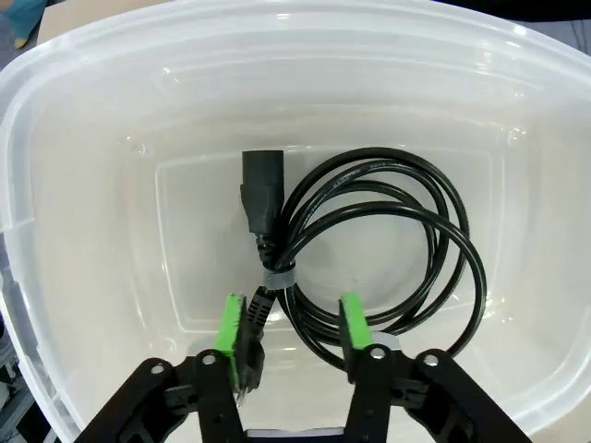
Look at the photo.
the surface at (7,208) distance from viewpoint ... 9.9 cm
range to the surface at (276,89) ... 16.0 cm
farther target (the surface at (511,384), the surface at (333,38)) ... the surface at (511,384)
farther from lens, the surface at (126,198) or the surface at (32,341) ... the surface at (126,198)
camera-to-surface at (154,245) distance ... 20.3 cm
